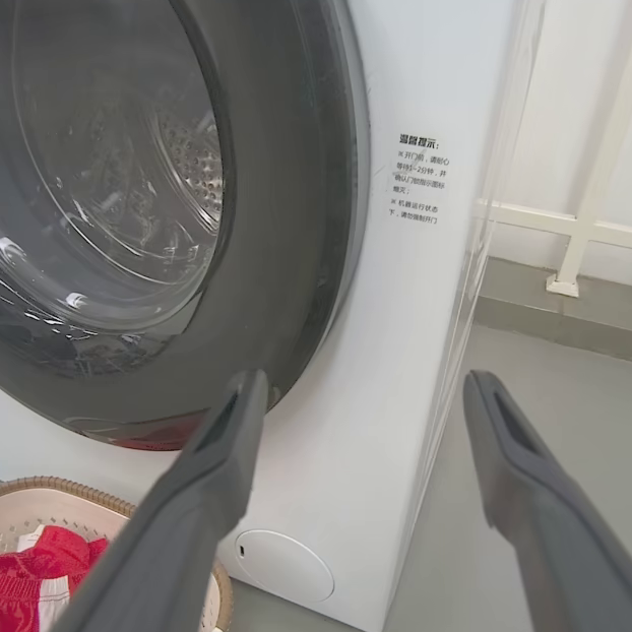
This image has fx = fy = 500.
| the printed notice at x=419, y=180 longest visible dimension | 5 centimetres. |
| the printed notice at x=419, y=180 aperture needed | 3 centimetres. |
| depth to the washing machine | 36 centimetres. |
| the printed notice at x=419, y=180 z distance from camera | 28 centimetres. |
